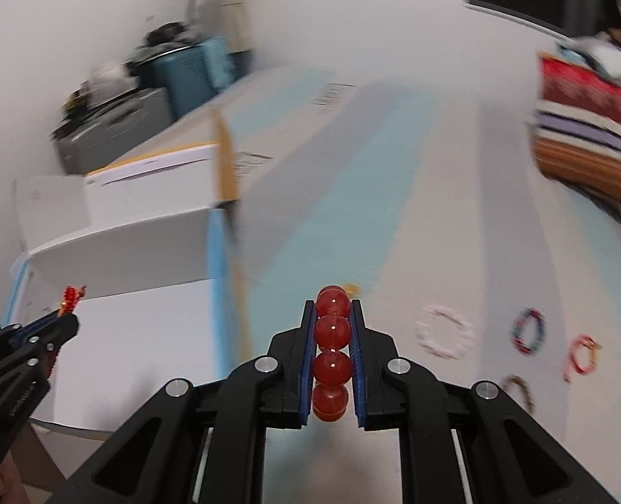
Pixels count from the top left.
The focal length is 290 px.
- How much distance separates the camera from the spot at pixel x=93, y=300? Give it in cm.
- ~36.4 cm
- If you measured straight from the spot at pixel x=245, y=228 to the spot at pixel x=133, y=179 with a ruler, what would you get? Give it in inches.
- ~10.6 in
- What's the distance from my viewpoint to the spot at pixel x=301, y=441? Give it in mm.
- ~245 mm
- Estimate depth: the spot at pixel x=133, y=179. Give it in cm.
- ~48.3 cm
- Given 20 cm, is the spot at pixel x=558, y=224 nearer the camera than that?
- no
